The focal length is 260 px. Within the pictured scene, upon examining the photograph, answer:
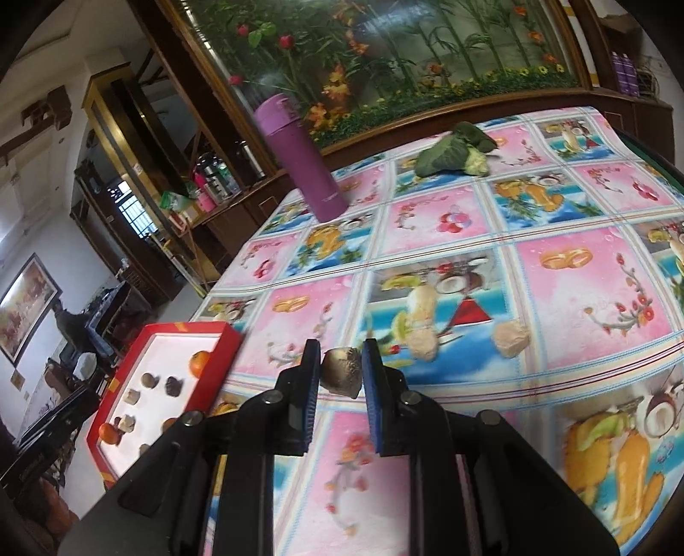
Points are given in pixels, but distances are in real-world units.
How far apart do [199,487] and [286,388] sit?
4.7 centimetres

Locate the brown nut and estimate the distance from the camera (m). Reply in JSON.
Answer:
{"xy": [341, 371], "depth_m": 0.113}

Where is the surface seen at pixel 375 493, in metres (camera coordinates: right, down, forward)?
(0.021, 0.122, 0.114)

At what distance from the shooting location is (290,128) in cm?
33.6

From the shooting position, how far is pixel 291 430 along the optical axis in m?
0.069

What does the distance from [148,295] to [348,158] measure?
377.3cm

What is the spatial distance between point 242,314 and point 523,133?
0.537m

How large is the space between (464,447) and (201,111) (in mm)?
1796

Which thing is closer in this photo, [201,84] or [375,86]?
[375,86]

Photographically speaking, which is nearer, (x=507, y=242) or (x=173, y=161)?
(x=507, y=242)

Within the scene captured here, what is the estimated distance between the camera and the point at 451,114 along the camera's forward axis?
0.897 metres

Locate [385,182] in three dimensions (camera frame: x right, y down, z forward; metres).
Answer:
(0.083, -0.177, 0.441)

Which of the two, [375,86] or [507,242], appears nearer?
[507,242]

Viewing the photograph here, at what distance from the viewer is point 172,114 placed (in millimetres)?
3355

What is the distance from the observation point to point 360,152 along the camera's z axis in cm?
116.0

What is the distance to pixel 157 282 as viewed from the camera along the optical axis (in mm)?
3095

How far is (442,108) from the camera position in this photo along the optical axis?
0.916 metres

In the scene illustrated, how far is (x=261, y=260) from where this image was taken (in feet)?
1.433
